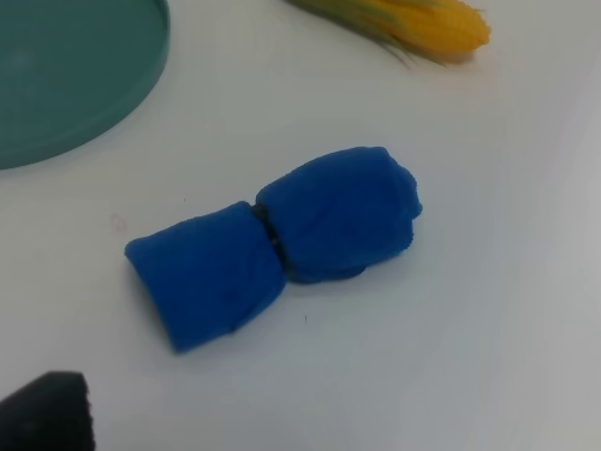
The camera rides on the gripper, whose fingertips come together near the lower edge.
The forward distance from the fingertips along the gripper's pointing direction to the blue cloth at (277,243) is 26 cm.
Compared with the fingertips, the blue cloth at (277,243) sits off to the side by 6 cm to the left.
The gripper, to aim squarely at the corn cob at (385,7), must move in the image up.
Along the gripper's pointing direction, the corn cob at (385,7) lies ahead of the fingertips by 43 cm.
